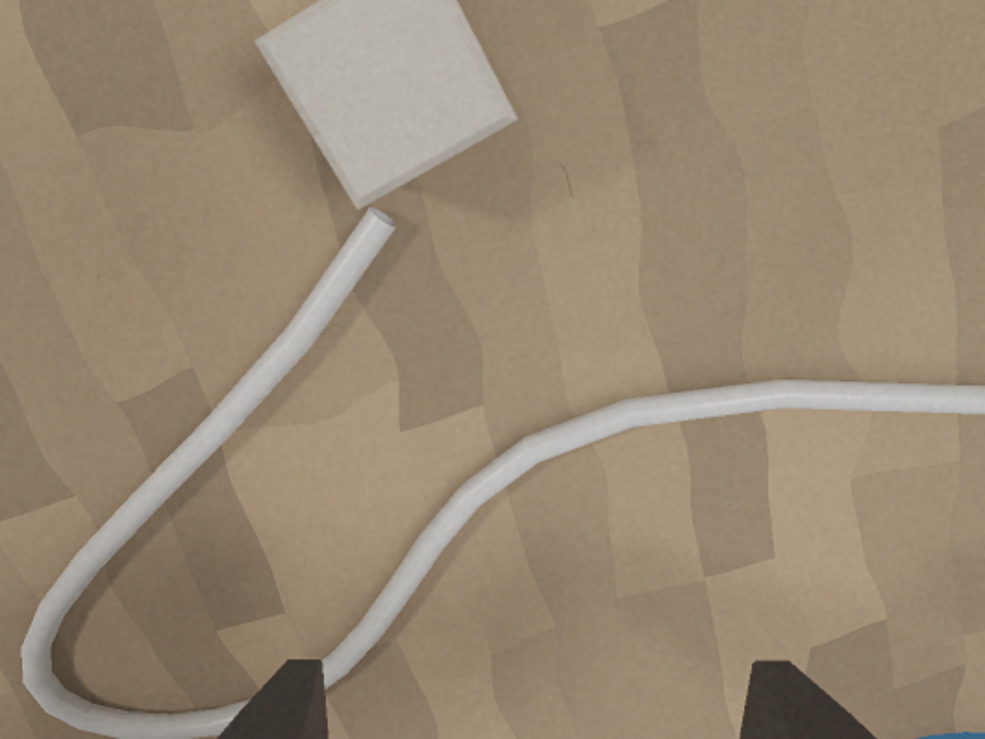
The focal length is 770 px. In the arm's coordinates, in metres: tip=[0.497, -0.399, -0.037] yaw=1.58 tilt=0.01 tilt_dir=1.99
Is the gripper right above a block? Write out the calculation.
Block: at (387, 75)
Going straight down, the gripper lands at: (509, 486)
Offset right in the picture ≈ -0.020 m
Offset up in the picture ≈ 0.082 m
Picture right, in the arm's axes = (cos(yaw), sin(yaw)) = (cos(1.58), sin(1.58)) = (-0.009, 1.000)
Picture up, in the arm's axes = (-sin(yaw), cos(yaw)) = (-1.000, -0.009)
Move = offset right · picture right + offset up · picture up = -0.020 · (-0.009, 1.000) + 0.082 · (-1.000, -0.009) = (-0.082, -0.021) m
New position = tip + move = (0.497, -0.399) + (-0.082, -0.021) = (0.415, -0.420) m
Length of the move = √((-0.082)² + (-0.021)²) = 0.085 m
Lined up (within 0.02 m)? 0.085 ≥ 0.02, so no
